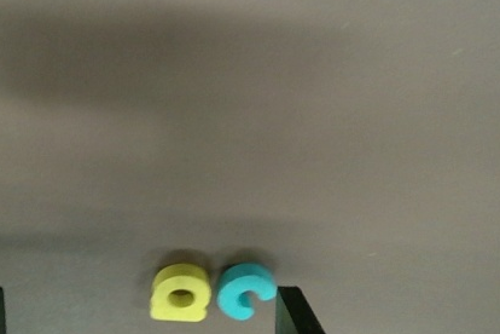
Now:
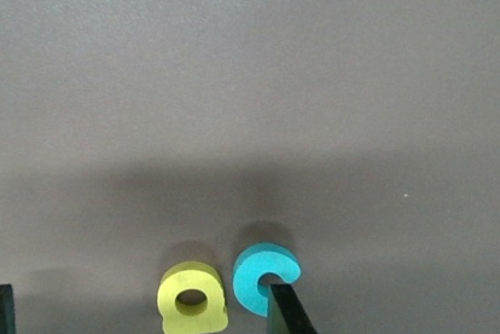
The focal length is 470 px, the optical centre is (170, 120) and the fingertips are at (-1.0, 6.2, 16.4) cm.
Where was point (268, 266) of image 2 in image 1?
[250, 286]
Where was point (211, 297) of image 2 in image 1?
[199, 297]
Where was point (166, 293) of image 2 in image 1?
[159, 289]
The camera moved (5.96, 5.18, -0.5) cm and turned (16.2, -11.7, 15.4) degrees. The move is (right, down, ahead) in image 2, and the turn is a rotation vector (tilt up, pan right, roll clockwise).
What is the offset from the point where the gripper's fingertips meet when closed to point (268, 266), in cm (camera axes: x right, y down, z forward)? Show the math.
Same point in image 1: (250, 286)
Lens distortion: small
Without the rotation = (250, 286) rotated by (-16.2, 11.7, -15.4) degrees = (448, 425)
Parallax in x = 448 − 268 = 180 px
Pixels from centre = 448 − 170 = 278 px
Depth = (focal length × move right − pixels from centre × move ahead) ÷ parallax = (470 × 5.96 − 278 × (-0.5)) ÷ 180 = (2801.2 − (-139)) ÷ 180 = 2940.2 ÷ 180 = 16.3 cm
Right of the camera = (x − centre x) × depth ÷ focal length = (268 − 170) × 16.3 ÷ 470 = 3.4 cm
Down from the camera = (y − centre y) × depth ÷ focal length = (266 − 120) × 16.3 ÷ 470 = 5.1 cm
Offset = (right, down, depth) − fingertips = (3.4, 5.1, 16.3) − (-1.0, 6.2, 16.4) = (4.4, -1.1, -0.1) cm
Between the fingers? maybe
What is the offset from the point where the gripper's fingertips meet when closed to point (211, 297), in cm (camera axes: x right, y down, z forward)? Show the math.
Same point in image 1: (199, 297)
Lens distortion: small
Without the rotation = (199, 297) rotated by (-16.2, 11.7, -15.4) degrees = (389, 452)
Parallax in x = 389 − 211 = 178 px
Pixels from centre = 389 − 170 = 219 px
Depth = (focal length × move right − pixels from centre × move ahead) ÷ parallax = (470 × 5.96 − 219 × (-0.5)) ÷ 178 = (2801.2 − (-109.5)) ÷ 178 = 2910.7 ÷ 178 = 16.4 cm
Right of the camera = (x − centre x) × depth ÷ focal length = (211 − 170) × 16.4 ÷ 470 = 1.4 cm
Down from the camera = (y − centre y) × depth ÷ focal length = (297 − 120) × 16.4 ÷ 470 = 6.2 cm
Offset = (right, down, depth) − fingertips = (1.4, 6.2, 16.4) − (-1.0, 6.2, 16.4) = (2.4, 0.0, 0.0) cm
Between the fingers? maybe
